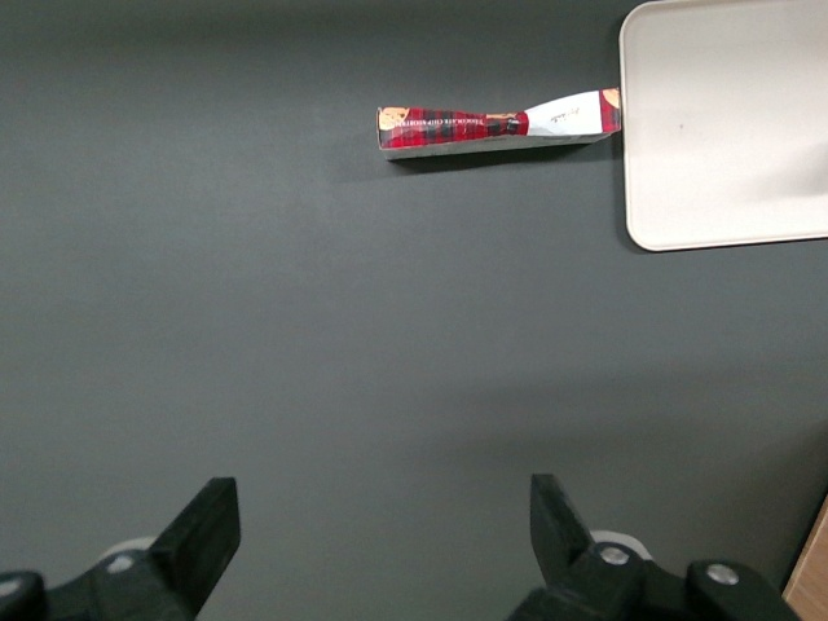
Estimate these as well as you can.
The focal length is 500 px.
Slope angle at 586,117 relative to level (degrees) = 8
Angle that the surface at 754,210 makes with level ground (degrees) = 0
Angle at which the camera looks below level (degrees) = 84
